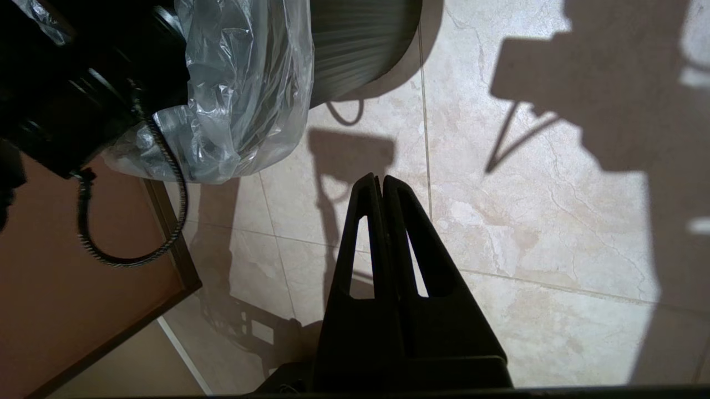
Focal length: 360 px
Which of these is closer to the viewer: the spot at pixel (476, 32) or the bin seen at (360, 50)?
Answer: Looks like the bin seen at (360, 50).
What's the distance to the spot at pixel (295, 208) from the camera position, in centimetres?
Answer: Roughly 61.5 centimetres.
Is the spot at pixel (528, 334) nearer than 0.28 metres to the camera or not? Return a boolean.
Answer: false
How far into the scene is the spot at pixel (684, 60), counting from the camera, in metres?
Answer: 0.299 metres.
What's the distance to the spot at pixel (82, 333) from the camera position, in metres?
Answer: Maybe 0.693 metres.
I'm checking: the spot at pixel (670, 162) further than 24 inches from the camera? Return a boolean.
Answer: false
